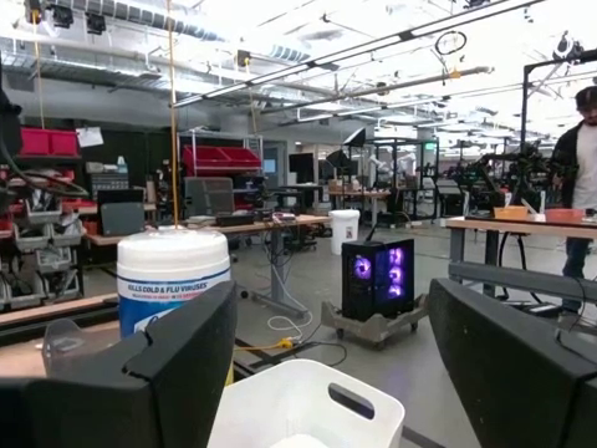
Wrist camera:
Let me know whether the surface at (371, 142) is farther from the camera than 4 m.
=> yes
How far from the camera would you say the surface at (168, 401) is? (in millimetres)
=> 63 mm
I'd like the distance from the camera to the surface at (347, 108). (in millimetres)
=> 5359 mm
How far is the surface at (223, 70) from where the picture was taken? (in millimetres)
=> 5020 mm
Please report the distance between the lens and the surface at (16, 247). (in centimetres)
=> 217.3 cm
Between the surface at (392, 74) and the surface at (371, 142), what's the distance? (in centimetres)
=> 96.6 cm
